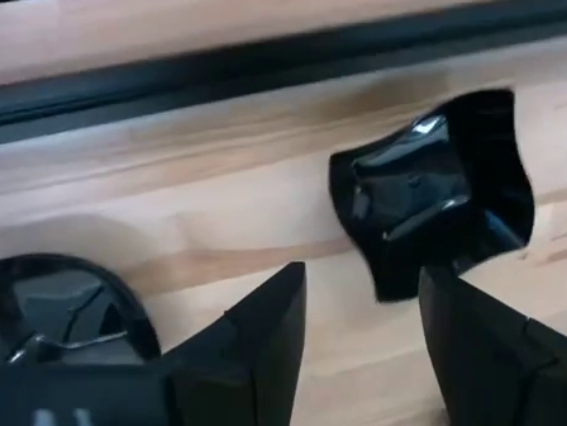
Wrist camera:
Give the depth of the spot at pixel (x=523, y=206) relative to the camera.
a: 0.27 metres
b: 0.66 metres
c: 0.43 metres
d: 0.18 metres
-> d
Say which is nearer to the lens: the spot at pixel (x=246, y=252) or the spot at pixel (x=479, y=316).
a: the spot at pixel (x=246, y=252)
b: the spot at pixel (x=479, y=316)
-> b
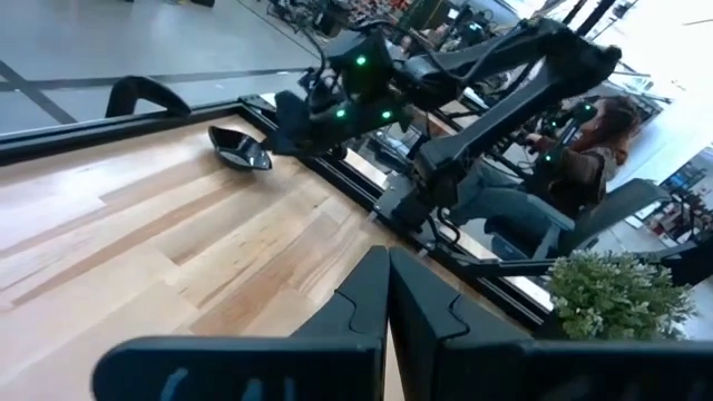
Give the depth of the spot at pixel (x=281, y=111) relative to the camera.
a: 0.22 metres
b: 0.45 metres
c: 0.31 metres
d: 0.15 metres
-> b
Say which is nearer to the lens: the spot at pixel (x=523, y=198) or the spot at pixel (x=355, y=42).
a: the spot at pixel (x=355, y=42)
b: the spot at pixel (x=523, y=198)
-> a
